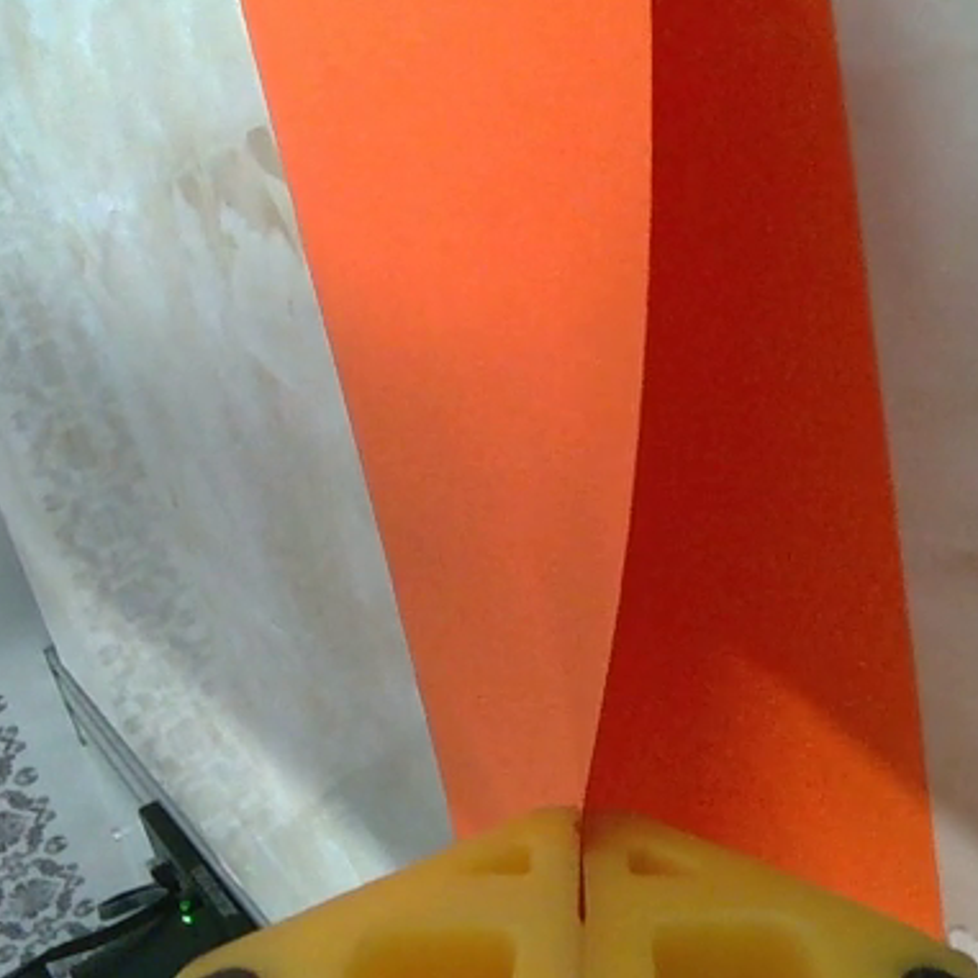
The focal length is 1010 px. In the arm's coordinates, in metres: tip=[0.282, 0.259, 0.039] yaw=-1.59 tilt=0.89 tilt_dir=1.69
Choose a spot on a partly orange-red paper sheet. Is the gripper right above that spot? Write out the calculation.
Partly orange-red paper sheet: at (550, 73)
Going straight down, the gripper lands at: (744, 745)
Error right in the image: about -0.035 m
Error up in the image: about 0.061 m
Image right, in the arm's axes = (cos(yaw), sin(yaw)) = (cos(-1.59), sin(-1.59)) = (-0.019, -1.000)
Image up, in the arm's axes = (-sin(yaw), cos(yaw)) = (1.000, -0.019)
Move = error right * image right + error up * image up = -0.035 * (-0.019, -1.000) + 0.061 * (1.000, -0.019) = (0.062, 0.034) m
New position = tip + move = (0.282, 0.259) + (0.062, 0.034) = (0.344, 0.293) m
Length of the move = sqrt(0.062^2 + 0.034^2) = 0.071 m
Lined up (within 0.02 m)? 0.071 >= 0.02, so no
